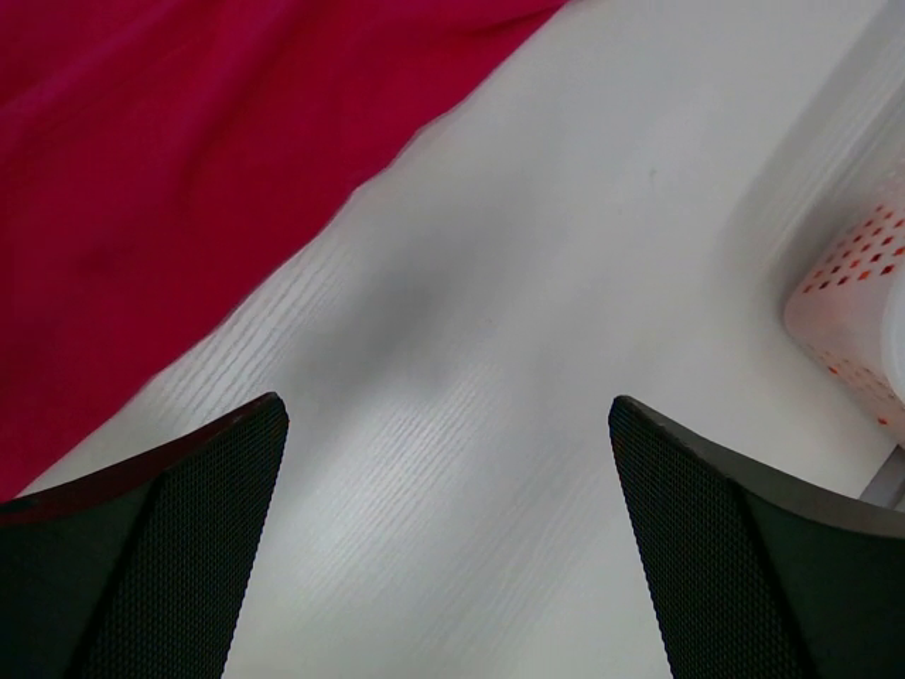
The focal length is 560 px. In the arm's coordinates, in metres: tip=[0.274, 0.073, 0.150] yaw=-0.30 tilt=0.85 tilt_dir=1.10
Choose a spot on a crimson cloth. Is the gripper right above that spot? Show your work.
Crimson cloth: pixel (187, 137)
Spot straight below the gripper: (400, 364)
Gap right in the picture ≈ -0.097 m
Gap up in the picture ≈ 0.103 m
Picture right, in the arm's axes = (cos(yaw), sin(yaw)) = (cos(-0.30), sin(-0.30)) = (0.955, -0.296)
Picture up, in the arm's axes = (-sin(yaw), cos(yaw)) = (0.296, 0.955)
Move = gap right * picture right + gap up * picture up = -0.097 * (0.955, -0.296) + 0.103 * (0.296, 0.955) = (-0.062, 0.127) m
New position = tip + move = (0.274, 0.073) + (-0.062, 0.127) = (0.212, 0.200) m
Length of the move = sqrt((-0.062)^2 + 0.127^2) = 0.141 m
Lined up (within 0.02 m)? 0.141 >= 0.02, so no
